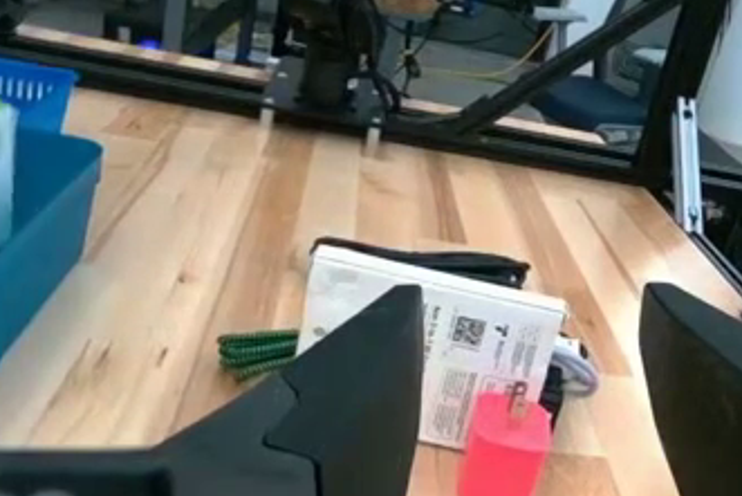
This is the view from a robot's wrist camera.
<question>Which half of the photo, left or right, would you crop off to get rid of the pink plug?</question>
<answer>Right</answer>
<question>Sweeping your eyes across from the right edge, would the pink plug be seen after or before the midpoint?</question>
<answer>Before</answer>
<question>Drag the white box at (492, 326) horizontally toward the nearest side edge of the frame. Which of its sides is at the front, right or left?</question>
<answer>Right</answer>
